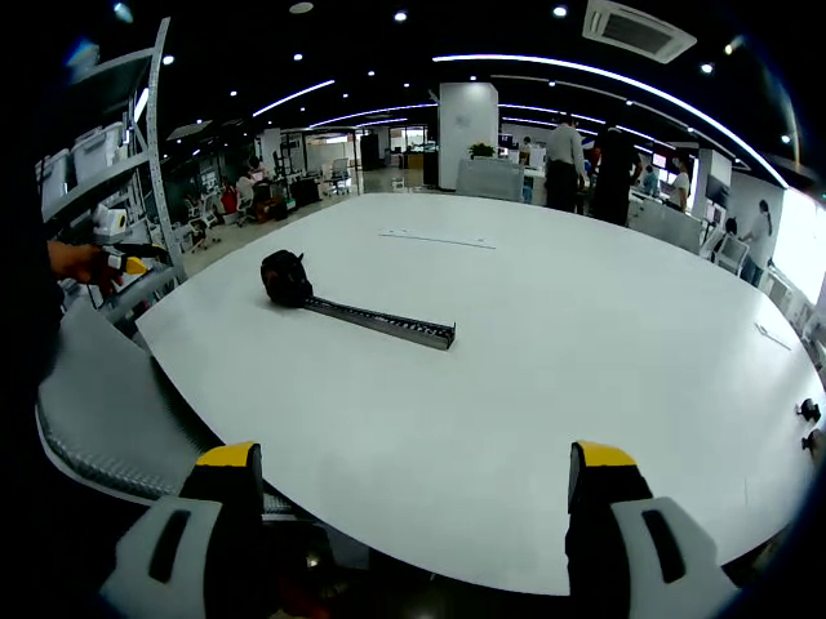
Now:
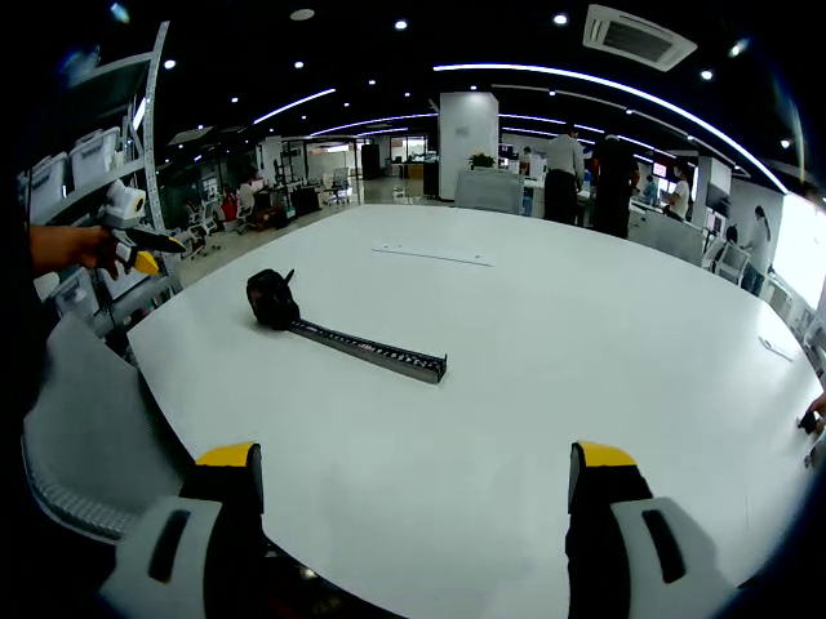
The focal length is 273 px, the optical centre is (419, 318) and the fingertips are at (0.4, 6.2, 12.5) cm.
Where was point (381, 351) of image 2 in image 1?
[393, 322]
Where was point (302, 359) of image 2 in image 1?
[316, 333]
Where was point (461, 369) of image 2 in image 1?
[468, 338]
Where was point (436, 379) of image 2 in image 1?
[446, 346]
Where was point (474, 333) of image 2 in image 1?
[479, 307]
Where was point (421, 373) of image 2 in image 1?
[431, 340]
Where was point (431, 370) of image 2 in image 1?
[441, 337]
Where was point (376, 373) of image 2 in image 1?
[388, 342]
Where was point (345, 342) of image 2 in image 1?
[358, 315]
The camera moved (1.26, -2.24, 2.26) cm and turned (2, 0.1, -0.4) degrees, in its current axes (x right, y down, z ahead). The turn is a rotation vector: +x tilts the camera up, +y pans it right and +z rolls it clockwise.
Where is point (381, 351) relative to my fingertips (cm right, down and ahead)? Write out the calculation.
In image 1: (393, 322)
Lens distortion: small
Without the rotation = (393, 322) rotated by (-2, -0.1, 0.4) degrees = (392, 331)
Parallax in y = 331 - 351 = -20 px
Pixels from centre = 331 - 318 = 13 px
Depth = (focal length · move down - pixels from centre · move ahead) / parallax = (273 · (-2.24) - 13 · 2.26) / (-20) = (-611.52 - 29.38) / (-20) = -640.9 / (-20) = 32.0 cm
Right of the camera = (x - centre x) · depth / focal length = (381 - 419) · 32.0 / 273 = -4.5 cm
Down from the camera = (y - centre y) · depth / focal length = (351 - 318) · 32.0 / 273 = 3.9 cm
Offset = (right, down, depth) - fingertips = (-4.5, 3.9, 32.0) - (0.4, 6.2, 12.5) = (-4.9, -2.3, 19.5) cm
Between the fingers? no
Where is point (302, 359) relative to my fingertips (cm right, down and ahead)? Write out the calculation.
In image 1: (316, 333)
Lens distortion: too large to triangulate
Estimated depth ≈ 33.1 cm
Right of the camera ≈ -15.3 cm
Down from the camera ≈ 5.3 cm
Offset = (right, down, depth) - fingertips = (-15.3, 5.3, 33.1) - (0.4, 6.2, 12.5) = (-15.7, -0.9, 20.6) cm
Between the fingers? no
